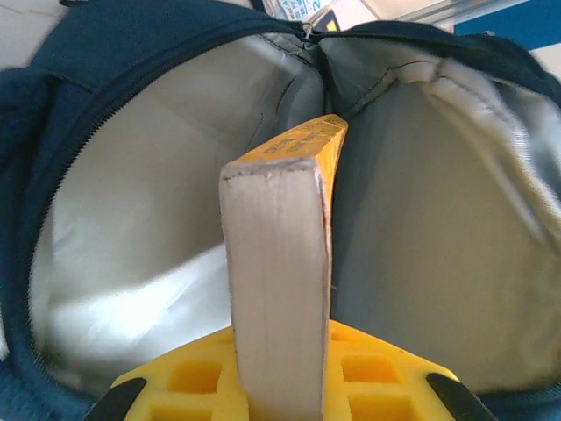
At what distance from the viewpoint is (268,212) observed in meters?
0.050

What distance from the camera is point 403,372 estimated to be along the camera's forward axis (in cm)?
6.4

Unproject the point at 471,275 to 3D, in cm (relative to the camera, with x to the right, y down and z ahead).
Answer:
(8.2, 2.9, 14.7)

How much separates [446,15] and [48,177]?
860mm

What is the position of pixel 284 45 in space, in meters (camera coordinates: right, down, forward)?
(0.002, -0.093, 0.195)

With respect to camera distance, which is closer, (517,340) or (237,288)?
(237,288)

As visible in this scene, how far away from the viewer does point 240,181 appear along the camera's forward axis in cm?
5.0

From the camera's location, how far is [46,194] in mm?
112

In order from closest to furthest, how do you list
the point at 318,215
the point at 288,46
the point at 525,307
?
the point at 318,215 → the point at 525,307 → the point at 288,46

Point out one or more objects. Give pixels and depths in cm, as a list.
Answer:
- book (279, 281): 5.3 cm

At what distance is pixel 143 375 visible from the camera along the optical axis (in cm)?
6.4

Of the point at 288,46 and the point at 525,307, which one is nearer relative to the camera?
the point at 525,307

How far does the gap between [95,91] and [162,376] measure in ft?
0.317

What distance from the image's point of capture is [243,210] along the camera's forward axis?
5.1 centimetres

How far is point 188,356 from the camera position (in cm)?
7.1

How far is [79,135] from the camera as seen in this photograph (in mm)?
114

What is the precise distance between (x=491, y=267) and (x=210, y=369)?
12.5 centimetres
